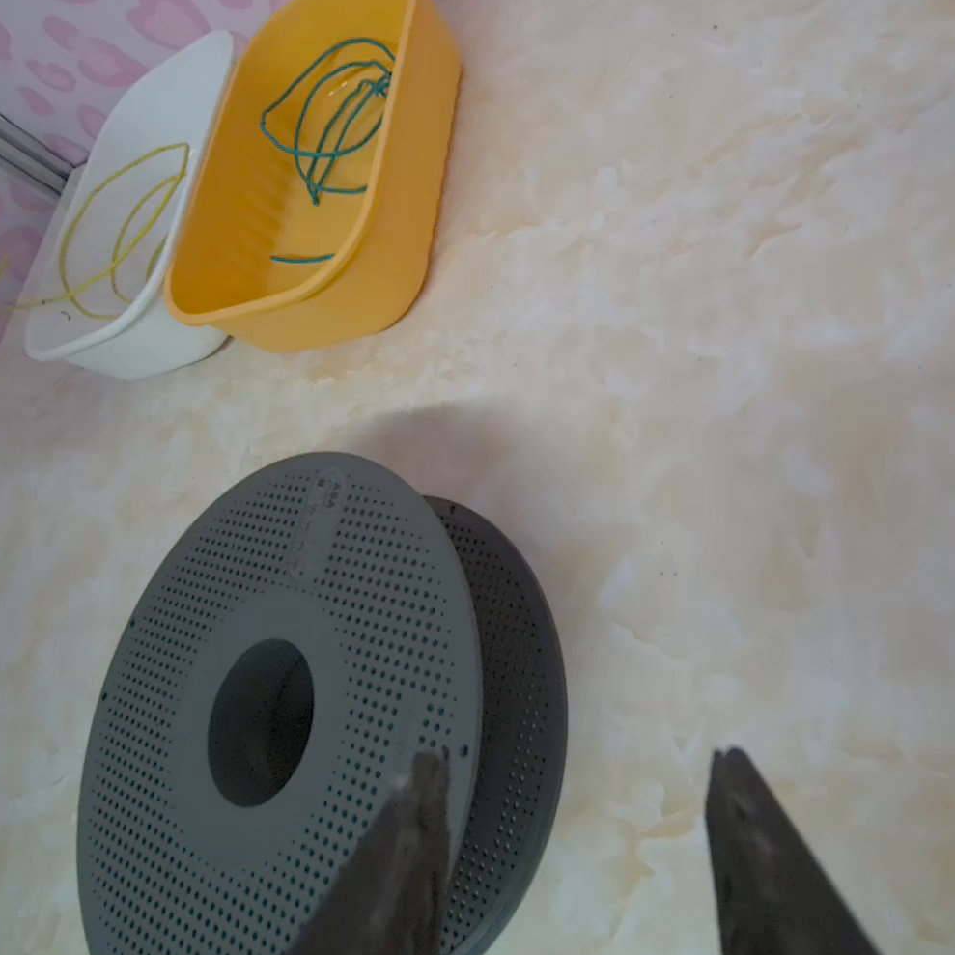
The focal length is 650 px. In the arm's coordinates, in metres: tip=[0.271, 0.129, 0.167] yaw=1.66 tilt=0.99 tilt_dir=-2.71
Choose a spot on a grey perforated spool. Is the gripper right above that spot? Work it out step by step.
Grey perforated spool: pixel (304, 626)
Going straight down, the gripper lands at: (776, 760)
Offset right in the image ≈ -0.160 m
Offset up in the image ≈ 0.044 m
Image right, in the arm's axes = (cos(yaw), sin(yaw)) = (cos(1.66), sin(1.66)) = (-0.089, 0.996)
Image up, in the arm's axes = (-sin(yaw), cos(yaw)) = (-0.996, -0.089)
Move = offset right * image right + offset up * image up = -0.160 * (-0.089, 0.996) + 0.044 * (-0.996, -0.089) = (-0.030, -0.163) m
Target = tip + move = (0.271, 0.129) + (-0.030, -0.163) = (0.241, -0.034) m
Length of the move = sqrt((-0.030)^2 + (-0.163)^2) = 0.166 m
Lined up (within 0.02 m)? 0.166 >= 0.02, so no
